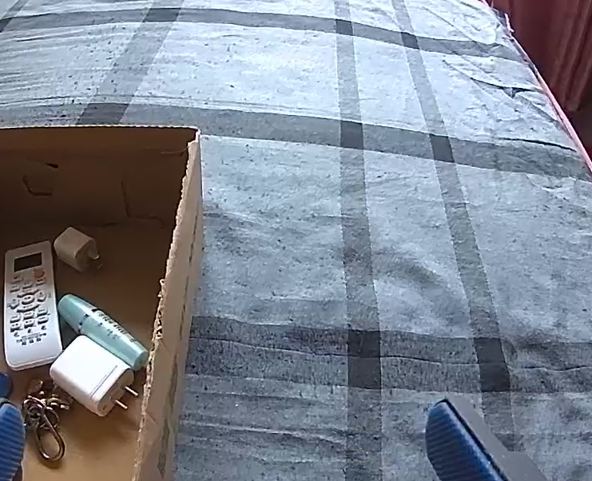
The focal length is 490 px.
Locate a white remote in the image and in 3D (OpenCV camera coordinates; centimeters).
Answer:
(30,307), at (-21.5, 5.4, 35.7)

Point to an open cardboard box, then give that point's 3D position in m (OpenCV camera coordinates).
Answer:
(178, 257), at (-0.076, 0.011, 0.315)

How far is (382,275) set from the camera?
0.45 meters

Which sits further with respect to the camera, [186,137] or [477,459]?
[186,137]

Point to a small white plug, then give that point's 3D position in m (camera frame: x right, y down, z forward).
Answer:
(76,249), at (-0.190, 0.007, 0.398)

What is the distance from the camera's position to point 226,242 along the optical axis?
1.493 feet

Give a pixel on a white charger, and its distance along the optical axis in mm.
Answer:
(92,373), 321 mm

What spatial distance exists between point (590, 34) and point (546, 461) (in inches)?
48.32

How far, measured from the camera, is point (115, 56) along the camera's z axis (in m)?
0.66

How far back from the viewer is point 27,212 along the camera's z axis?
1.431 ft

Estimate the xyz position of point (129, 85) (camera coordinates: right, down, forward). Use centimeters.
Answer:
(-22.0, -21.3, 61.4)

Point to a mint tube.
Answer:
[102,319]

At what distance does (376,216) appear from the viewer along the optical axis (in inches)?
19.70

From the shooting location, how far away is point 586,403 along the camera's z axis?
0.37 m

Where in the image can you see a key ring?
(44, 421)

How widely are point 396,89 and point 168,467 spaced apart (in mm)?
576

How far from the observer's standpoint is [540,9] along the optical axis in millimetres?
1094

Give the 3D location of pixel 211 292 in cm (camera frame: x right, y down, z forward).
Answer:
(-7.2, 4.4, 41.6)

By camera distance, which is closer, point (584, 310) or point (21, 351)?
point (21, 351)

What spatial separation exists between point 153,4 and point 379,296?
663 mm

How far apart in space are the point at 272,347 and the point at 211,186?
0.19 meters

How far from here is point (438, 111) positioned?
65.1 cm

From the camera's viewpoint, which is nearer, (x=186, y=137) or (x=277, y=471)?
(x=277, y=471)
